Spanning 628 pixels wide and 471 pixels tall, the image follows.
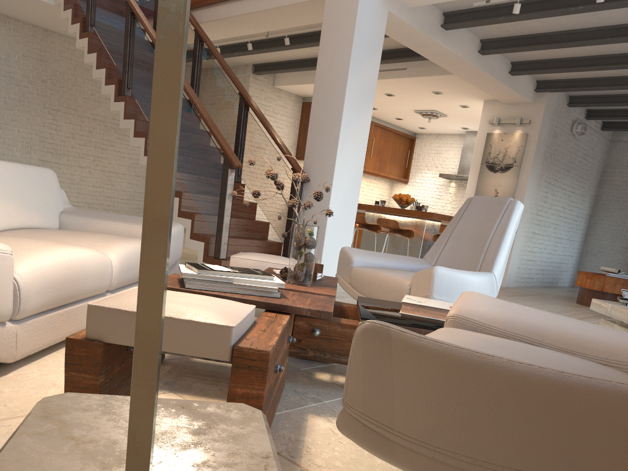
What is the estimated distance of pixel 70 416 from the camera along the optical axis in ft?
1.54

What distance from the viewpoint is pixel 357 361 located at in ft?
3.43

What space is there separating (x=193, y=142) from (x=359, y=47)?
72.4 inches

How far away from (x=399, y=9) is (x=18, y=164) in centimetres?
418

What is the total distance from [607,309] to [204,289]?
6.31 ft

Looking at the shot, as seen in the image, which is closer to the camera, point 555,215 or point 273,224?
point 273,224

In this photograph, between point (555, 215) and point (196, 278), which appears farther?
point (555, 215)

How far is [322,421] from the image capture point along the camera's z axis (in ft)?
6.09

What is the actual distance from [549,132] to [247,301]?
314 inches

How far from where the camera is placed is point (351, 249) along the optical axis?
376cm

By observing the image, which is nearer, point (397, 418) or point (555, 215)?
point (397, 418)

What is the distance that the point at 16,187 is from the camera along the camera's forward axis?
3068mm

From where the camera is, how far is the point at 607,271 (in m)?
7.53

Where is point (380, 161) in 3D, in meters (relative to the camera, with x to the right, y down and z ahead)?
(1.46, -1.57, 12.37)

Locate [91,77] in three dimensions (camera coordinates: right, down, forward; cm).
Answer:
(-371, -257, 963)

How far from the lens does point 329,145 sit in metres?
5.63

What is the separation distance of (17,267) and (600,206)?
11148mm

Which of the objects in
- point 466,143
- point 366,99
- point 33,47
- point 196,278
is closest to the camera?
point 196,278

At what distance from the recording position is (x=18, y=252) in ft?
6.66

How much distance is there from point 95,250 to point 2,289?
741mm

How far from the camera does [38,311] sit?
2.03m

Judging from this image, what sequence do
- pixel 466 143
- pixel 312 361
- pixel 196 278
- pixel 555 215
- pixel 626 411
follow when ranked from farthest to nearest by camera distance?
pixel 466 143
pixel 555 215
pixel 312 361
pixel 196 278
pixel 626 411

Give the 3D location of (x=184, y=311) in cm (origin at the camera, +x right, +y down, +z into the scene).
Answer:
(-35, 20, 145)
